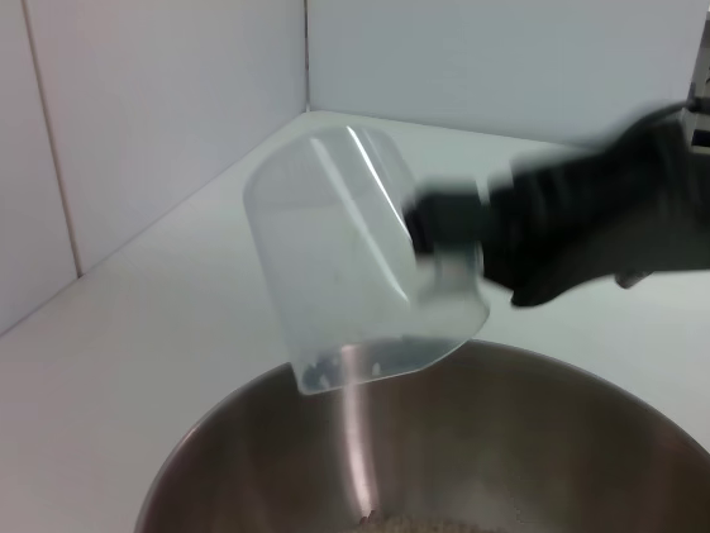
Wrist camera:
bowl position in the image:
<563, 451>
